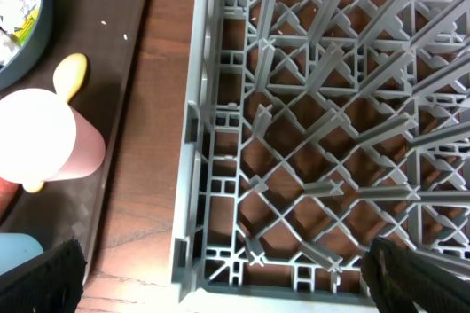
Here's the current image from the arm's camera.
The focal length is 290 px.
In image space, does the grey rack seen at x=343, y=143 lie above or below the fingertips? Above
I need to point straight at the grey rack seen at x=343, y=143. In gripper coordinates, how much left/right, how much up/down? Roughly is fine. 0.13 metres to the right / 0.04 metres down
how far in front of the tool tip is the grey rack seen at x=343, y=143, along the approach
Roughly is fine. Approx. 0.20 metres
